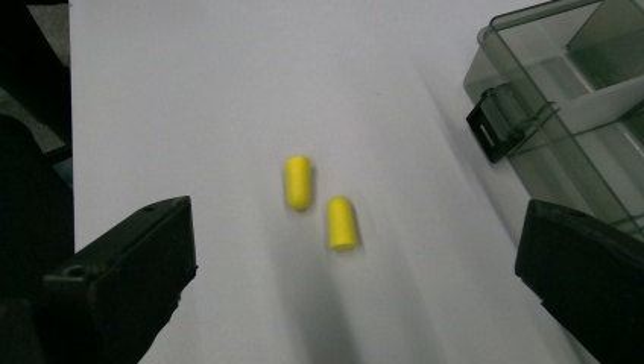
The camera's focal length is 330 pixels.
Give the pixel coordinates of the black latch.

(497, 126)

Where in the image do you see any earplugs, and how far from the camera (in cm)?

(298, 182), 15.6 cm

